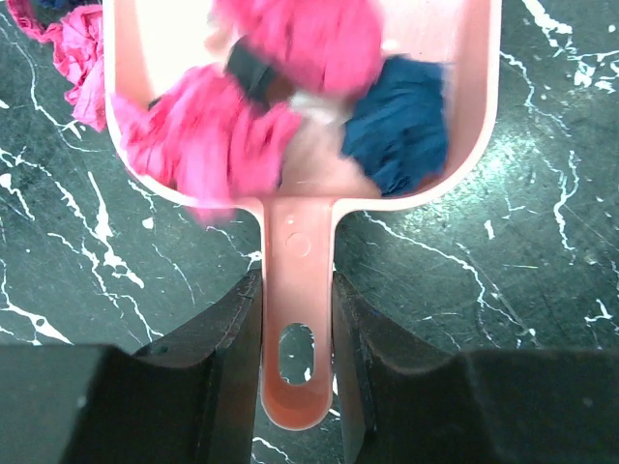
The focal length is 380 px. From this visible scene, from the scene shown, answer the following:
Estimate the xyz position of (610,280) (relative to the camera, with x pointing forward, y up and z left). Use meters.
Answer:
(0.166, -0.020, -0.137)

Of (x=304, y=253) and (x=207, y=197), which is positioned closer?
(x=207, y=197)

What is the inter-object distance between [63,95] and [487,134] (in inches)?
7.49

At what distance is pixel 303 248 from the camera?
13.8 centimetres

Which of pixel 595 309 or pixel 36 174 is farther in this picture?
pixel 36 174

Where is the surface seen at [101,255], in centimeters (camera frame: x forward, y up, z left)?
(20.1, -1.1, 10.8)

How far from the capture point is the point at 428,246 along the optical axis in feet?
0.572

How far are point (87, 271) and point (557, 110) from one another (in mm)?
238

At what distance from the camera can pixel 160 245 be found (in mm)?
194

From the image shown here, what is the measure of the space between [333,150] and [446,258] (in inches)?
2.88

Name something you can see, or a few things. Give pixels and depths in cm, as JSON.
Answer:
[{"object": "tabletop", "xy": [542, 243], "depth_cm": 16.7}, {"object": "pink dustpan", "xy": [156, 40], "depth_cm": 15.4}]

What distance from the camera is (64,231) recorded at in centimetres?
20.1

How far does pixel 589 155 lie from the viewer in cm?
15.5

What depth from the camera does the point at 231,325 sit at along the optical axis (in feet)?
0.295

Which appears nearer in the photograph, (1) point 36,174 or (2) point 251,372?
(2) point 251,372

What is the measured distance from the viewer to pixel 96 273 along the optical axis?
0.670 ft

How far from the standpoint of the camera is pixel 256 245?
18.6cm

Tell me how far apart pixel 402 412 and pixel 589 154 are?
15.8cm
